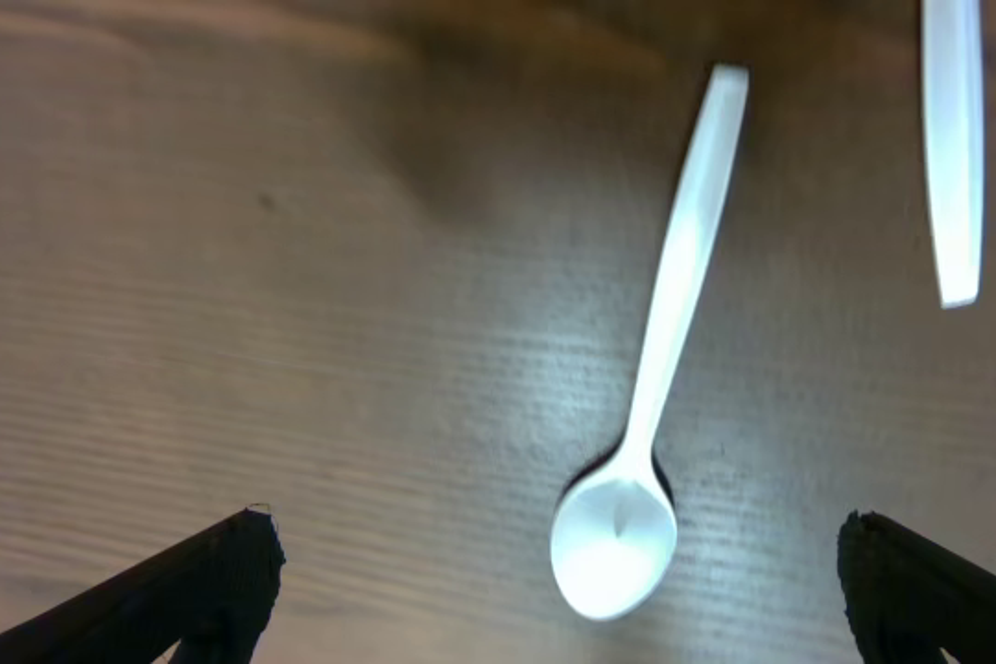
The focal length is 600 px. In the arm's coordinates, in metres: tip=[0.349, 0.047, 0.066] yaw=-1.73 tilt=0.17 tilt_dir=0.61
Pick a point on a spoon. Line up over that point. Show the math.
Spoon: pixel (615, 526)
Going straight down, the gripper lands at: (582, 363)
Offset right in the picture ≈ 0.012 m
Offset up in the picture ≈ -0.051 m
Picture right, in the arm's axes = (cos(yaw), sin(yaw)) = (cos(-1.73), sin(-1.73)) = (-0.159, -0.987)
Picture up, in the arm's axes = (-sin(yaw), cos(yaw)) = (0.987, -0.159)
Move = offset right × picture right + offset up × picture up = 0.012 × (-0.159, -0.987) + (-0.051) × (0.987, -0.159) = (-0.052, -0.004) m
Goal = tip + move = (0.349, 0.047) + (-0.052, -0.004) = (0.297, 0.043) m
Length of the move = √((-0.052)² + (-0.004)²) = 0.052 m
Lined up already (within 0.02 m)? 0.052 ≥ 0.02, so no
